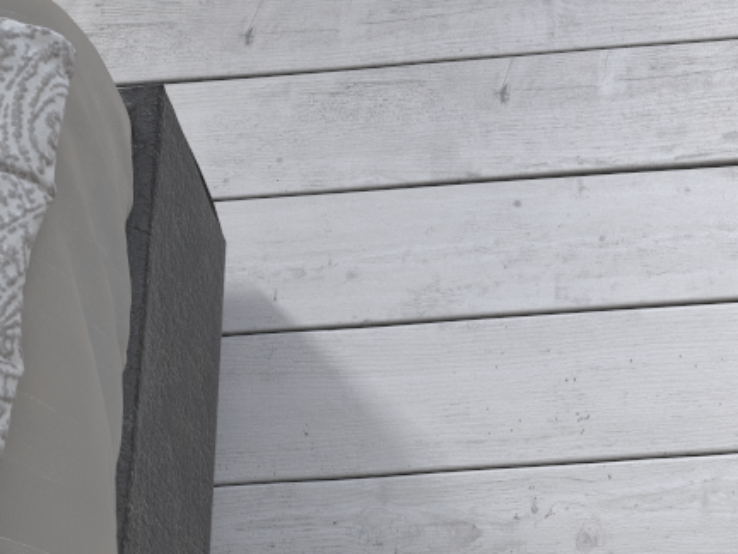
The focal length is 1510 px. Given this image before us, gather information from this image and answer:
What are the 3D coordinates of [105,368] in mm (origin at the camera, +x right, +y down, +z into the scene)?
(-196, 68, 1147)

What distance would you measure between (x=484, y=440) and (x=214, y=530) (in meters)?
0.28

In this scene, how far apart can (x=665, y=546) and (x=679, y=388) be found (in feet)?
0.56

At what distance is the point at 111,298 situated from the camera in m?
1.22

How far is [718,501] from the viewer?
1456 mm

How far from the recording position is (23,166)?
108cm

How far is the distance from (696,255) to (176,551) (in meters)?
0.64

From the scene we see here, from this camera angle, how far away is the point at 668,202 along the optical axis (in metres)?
1.64

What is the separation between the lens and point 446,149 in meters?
1.71

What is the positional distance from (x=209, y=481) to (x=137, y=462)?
0.82 ft

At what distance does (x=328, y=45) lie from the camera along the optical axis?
71.4 inches

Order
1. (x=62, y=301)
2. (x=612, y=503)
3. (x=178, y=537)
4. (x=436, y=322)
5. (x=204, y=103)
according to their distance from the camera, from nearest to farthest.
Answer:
(x=62, y=301), (x=178, y=537), (x=612, y=503), (x=436, y=322), (x=204, y=103)

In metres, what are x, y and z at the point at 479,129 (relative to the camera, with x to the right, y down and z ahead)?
(0.13, -0.17, 1.72)

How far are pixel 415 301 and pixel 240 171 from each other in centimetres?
27

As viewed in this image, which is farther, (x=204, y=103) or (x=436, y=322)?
(x=204, y=103)

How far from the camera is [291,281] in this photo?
5.42 feet

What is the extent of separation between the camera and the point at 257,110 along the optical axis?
5.83 ft

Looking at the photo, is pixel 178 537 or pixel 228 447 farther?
pixel 228 447

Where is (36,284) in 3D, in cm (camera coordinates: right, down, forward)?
(-23, 1, 108)

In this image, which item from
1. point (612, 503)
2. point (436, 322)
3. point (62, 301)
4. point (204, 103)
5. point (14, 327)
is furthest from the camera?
point (204, 103)

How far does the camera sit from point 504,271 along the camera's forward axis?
1.62 meters

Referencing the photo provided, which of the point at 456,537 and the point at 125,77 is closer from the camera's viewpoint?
the point at 456,537

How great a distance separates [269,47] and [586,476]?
0.67m
